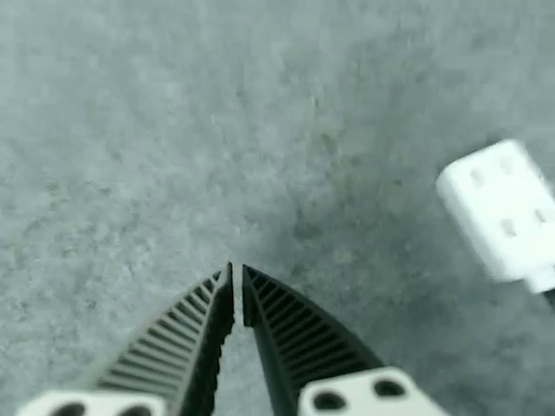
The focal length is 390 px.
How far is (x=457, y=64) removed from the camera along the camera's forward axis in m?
0.14

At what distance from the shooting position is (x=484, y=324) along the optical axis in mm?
138

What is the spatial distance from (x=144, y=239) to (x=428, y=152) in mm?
109

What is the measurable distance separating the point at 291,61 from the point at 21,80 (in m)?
0.11

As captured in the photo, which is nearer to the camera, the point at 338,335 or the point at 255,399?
the point at 338,335

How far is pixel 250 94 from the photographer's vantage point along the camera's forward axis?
146mm

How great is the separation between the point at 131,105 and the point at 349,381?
0.13 meters

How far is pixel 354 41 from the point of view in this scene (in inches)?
5.58

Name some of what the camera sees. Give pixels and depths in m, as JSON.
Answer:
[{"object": "outlet block", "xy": [505, 209], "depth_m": 0.132}]

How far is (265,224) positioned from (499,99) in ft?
0.30

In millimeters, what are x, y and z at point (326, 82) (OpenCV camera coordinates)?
(21, -45, 143)

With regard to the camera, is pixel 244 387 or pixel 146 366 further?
pixel 244 387

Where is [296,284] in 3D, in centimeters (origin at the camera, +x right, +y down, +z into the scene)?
(1.0, 2.9, 14.5)

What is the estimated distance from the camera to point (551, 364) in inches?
5.32

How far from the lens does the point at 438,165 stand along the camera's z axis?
139 mm

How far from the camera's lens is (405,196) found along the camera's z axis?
141mm

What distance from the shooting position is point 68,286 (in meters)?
0.15
